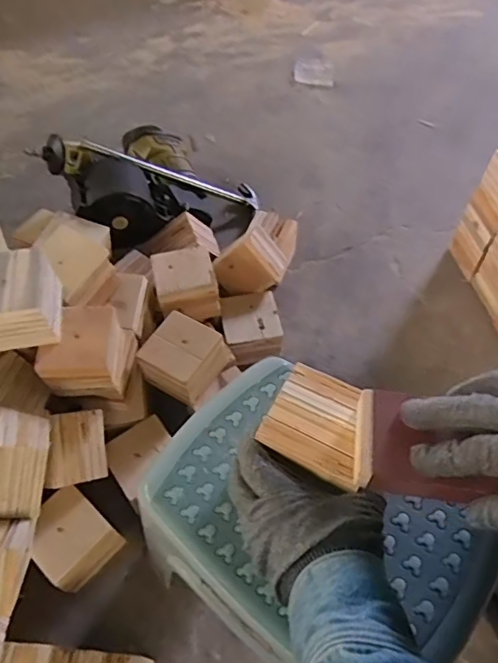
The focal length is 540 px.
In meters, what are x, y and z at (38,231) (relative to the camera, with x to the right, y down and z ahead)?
(-0.400, -0.191, 1.030)

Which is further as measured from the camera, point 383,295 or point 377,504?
point 383,295

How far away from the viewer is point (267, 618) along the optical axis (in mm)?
453

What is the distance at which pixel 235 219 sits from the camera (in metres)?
1.146

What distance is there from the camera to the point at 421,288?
104.4 centimetres

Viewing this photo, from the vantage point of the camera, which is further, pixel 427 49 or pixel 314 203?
pixel 427 49

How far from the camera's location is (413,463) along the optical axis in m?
0.395

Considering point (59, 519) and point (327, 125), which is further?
point (327, 125)

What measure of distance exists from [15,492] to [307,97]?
1196 millimetres

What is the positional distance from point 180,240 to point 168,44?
0.914 m

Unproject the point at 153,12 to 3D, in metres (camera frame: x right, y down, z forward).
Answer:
(-0.298, -0.995, 1.687)

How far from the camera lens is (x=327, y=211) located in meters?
1.171

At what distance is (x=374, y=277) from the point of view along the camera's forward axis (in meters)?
1.063

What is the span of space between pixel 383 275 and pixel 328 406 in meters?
0.658

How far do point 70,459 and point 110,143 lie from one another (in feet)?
2.976

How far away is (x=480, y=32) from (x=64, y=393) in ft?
5.189

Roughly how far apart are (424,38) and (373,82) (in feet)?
0.906

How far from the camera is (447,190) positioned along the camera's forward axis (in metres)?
1.206

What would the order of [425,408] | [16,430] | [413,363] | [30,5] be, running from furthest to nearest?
[30,5], [413,363], [16,430], [425,408]

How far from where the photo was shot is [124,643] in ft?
2.364

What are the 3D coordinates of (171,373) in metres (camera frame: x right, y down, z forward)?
(-0.110, 0.060, 0.769)

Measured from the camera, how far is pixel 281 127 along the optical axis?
4.350 ft

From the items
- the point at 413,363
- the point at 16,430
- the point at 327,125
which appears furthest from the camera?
the point at 327,125
